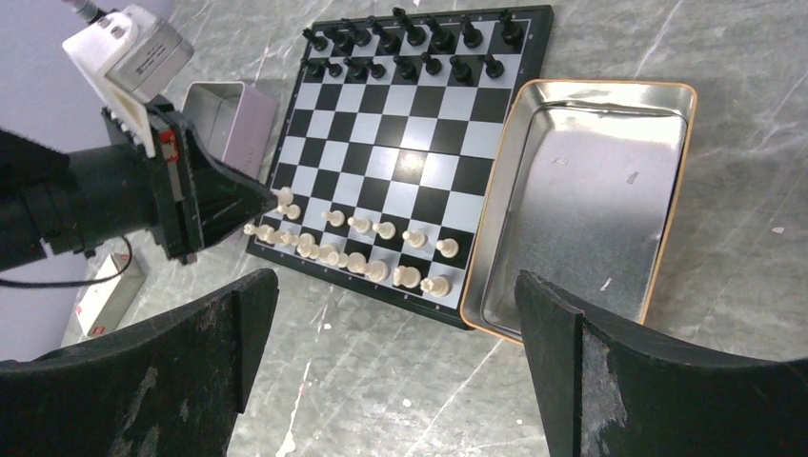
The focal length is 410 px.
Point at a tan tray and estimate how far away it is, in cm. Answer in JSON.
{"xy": [584, 183], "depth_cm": 32.3}
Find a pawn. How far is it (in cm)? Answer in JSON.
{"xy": [447, 247], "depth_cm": 34.0}
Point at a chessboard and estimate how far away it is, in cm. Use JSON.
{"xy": [411, 78], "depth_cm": 40.6}
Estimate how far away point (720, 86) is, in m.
0.293
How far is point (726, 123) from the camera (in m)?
0.287
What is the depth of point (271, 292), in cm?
14.6
